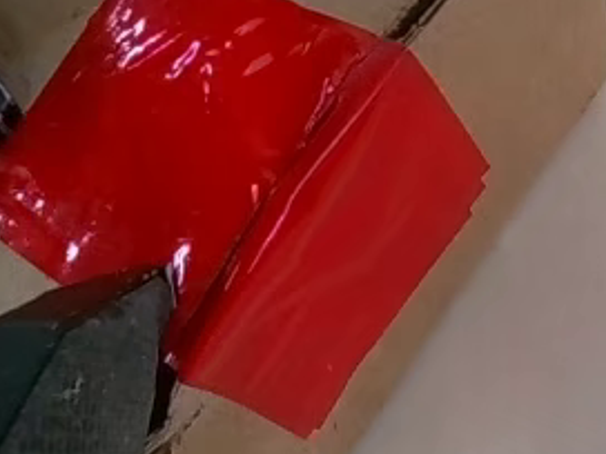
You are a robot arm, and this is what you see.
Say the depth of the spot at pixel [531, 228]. It's about 159 mm away.
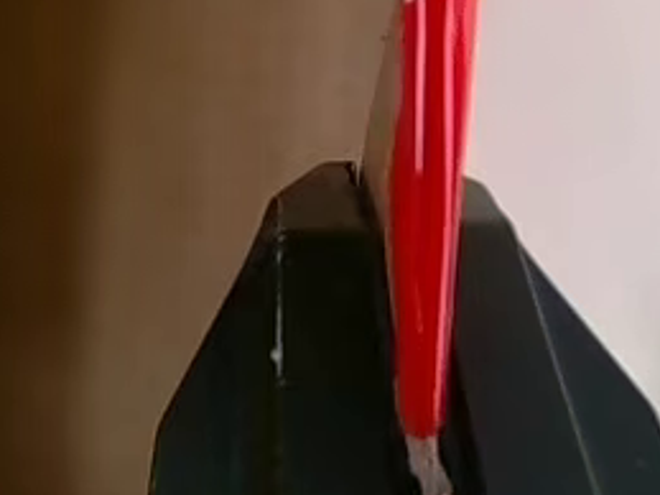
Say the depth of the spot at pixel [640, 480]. It's about 64 mm away.
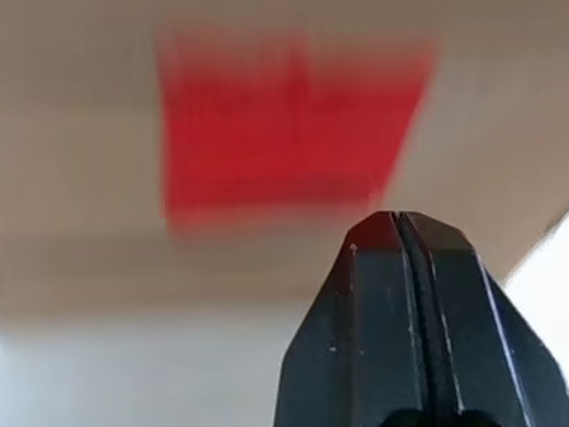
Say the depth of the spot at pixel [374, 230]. It's about 79 mm away.
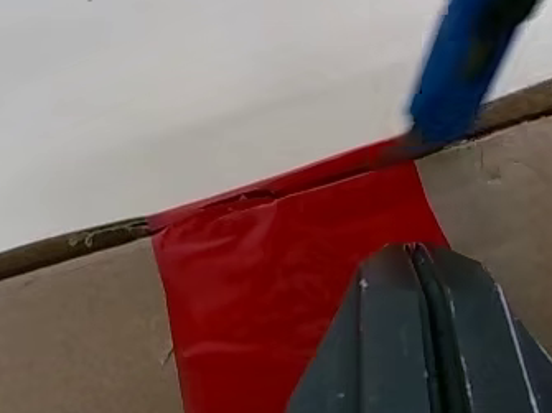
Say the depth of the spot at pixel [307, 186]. It's about 109 mm away.
